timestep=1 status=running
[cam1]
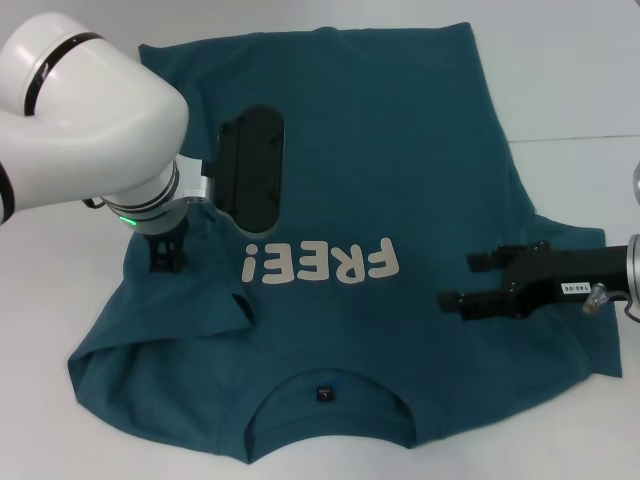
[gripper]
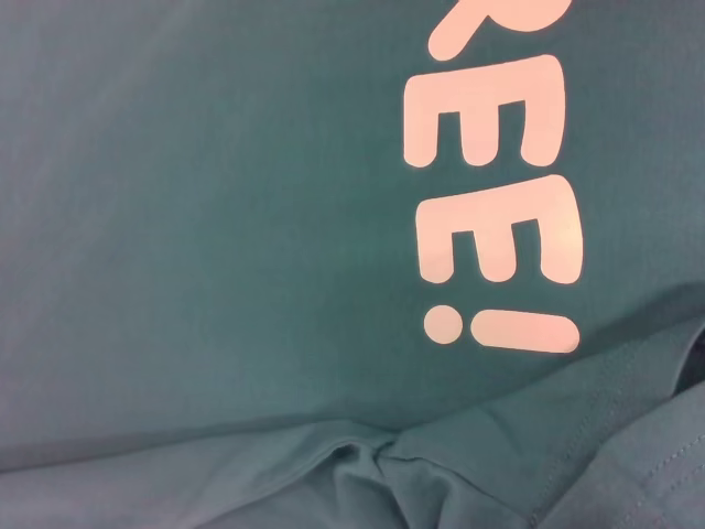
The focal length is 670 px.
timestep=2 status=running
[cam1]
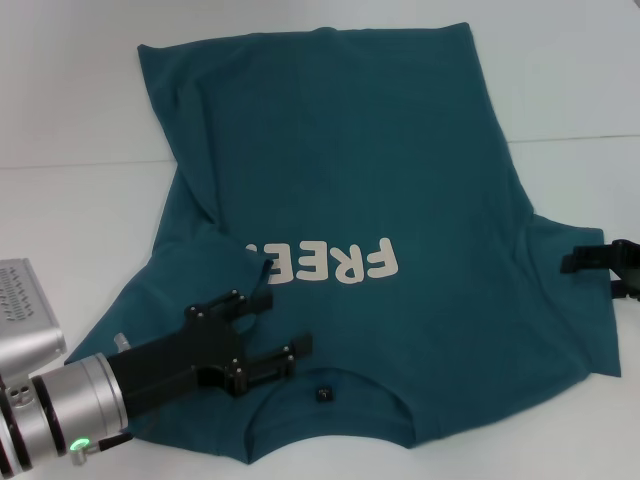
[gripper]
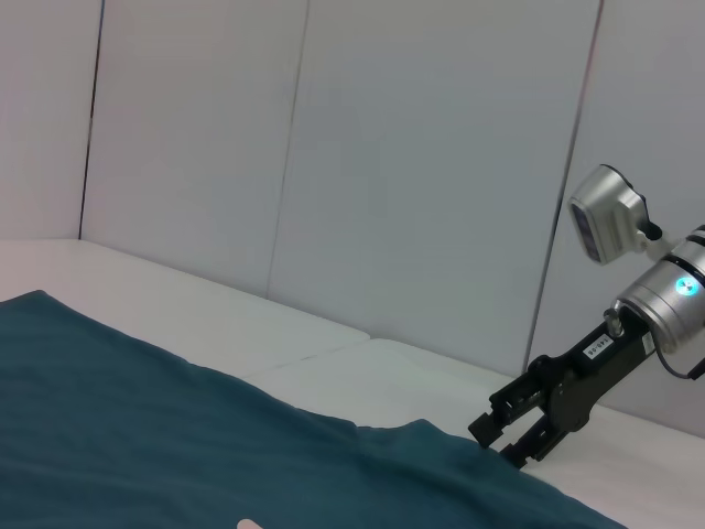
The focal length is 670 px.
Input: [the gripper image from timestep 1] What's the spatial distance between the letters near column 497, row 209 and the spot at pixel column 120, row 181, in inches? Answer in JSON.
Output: {"result_in": 7.0}
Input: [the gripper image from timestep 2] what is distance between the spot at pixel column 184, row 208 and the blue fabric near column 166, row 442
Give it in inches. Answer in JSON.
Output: {"result_in": 24.6}
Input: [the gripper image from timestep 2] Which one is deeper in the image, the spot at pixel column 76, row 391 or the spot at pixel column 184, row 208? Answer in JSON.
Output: {"result": "spot at pixel column 184, row 208"}
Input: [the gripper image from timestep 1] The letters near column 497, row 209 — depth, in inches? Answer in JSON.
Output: {"result_in": 9.1}
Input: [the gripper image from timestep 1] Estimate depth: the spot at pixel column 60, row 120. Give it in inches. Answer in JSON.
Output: {"result_in": 13.0}
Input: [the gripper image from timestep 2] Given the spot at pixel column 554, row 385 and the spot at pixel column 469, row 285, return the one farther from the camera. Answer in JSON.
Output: {"result": "spot at pixel column 469, row 285"}
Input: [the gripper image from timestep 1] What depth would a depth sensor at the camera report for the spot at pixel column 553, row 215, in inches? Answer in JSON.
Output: {"result_in": 8.8}
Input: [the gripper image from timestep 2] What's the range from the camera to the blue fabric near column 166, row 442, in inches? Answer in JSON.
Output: {"result_in": 18.8}
